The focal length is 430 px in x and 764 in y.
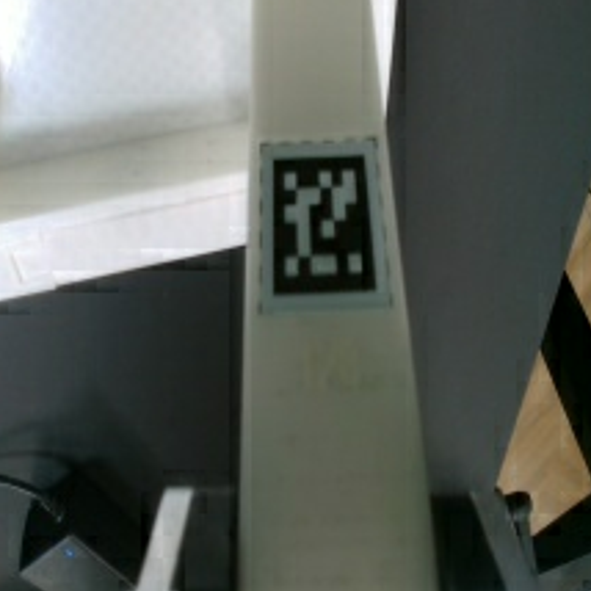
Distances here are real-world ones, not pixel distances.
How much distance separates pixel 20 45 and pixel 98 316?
10.7 cm

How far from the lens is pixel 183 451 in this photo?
1.162 feet

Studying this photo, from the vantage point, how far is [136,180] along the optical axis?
21.3 cm

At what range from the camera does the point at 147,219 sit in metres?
0.22

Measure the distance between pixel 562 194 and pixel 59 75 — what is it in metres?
0.32

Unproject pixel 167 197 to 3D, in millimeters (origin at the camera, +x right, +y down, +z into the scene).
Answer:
(-63, -27, 215)

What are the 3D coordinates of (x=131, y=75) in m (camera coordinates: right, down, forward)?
(-0.079, -0.060, 0.212)

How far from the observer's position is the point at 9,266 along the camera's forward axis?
21.9cm

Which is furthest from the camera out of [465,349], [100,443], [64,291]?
[465,349]

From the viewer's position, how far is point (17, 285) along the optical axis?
0.736ft

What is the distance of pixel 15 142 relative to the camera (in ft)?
0.70

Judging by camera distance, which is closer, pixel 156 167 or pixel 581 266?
pixel 156 167

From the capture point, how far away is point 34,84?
20.6 cm

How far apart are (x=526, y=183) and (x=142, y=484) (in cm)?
32.0

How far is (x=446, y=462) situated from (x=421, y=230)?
0.20m

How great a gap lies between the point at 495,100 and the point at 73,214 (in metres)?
0.24

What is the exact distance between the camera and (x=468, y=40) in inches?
9.54

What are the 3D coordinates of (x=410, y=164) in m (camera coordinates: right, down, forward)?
(0.072, -0.046, 0.272)

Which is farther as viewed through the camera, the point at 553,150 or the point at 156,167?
the point at 553,150

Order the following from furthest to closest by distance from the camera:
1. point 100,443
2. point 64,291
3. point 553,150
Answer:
1. point 100,443
2. point 553,150
3. point 64,291

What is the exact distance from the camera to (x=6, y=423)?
0.30 metres

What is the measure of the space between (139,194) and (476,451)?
0.37 meters
